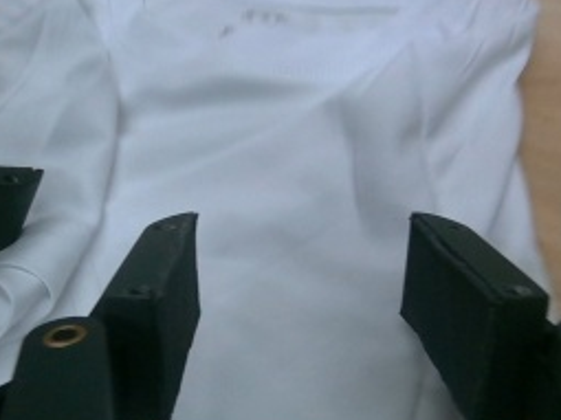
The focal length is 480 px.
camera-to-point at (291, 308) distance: 4.8 inches
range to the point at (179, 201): 5.6 inches
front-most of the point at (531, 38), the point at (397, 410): the point at (397, 410)
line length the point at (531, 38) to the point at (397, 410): 5.3 inches
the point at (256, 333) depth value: 4.7 inches
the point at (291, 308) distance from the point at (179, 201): 1.9 inches
